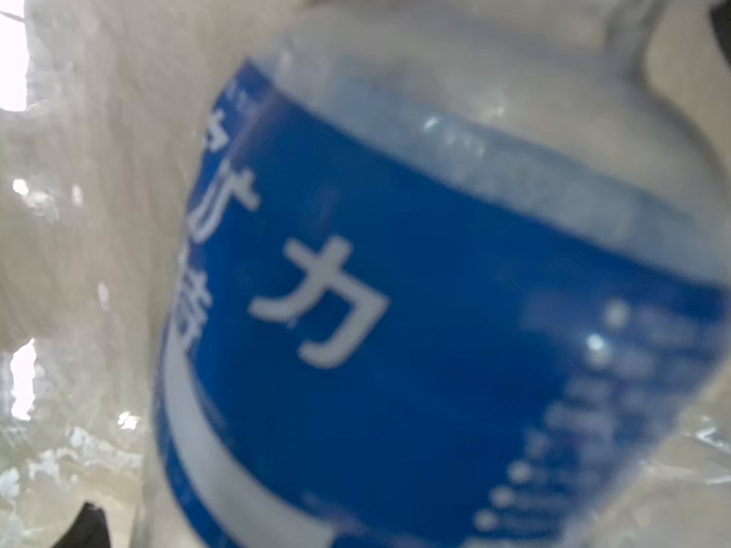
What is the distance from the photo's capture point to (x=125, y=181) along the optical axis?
0.268 feet

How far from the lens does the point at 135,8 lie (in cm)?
7.0

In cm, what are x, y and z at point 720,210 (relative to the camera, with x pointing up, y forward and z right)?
(1.4, 12.4, 8.1)

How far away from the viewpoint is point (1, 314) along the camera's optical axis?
0.09 meters

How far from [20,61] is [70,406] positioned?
70 mm

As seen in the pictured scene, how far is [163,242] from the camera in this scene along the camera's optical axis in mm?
89

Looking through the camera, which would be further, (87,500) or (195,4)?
(87,500)

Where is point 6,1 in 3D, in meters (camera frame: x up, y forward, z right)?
(0.039, 0.064, -0.055)

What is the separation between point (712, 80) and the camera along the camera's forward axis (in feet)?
0.36

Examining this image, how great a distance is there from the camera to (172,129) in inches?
3.16

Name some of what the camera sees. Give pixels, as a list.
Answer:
- clear blue-labelled bottle [412,327]

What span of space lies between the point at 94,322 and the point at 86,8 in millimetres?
56

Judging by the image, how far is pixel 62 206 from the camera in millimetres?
80

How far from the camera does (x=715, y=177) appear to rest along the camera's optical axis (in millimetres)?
121

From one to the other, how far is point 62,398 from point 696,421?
182mm

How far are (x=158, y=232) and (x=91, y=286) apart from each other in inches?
0.70
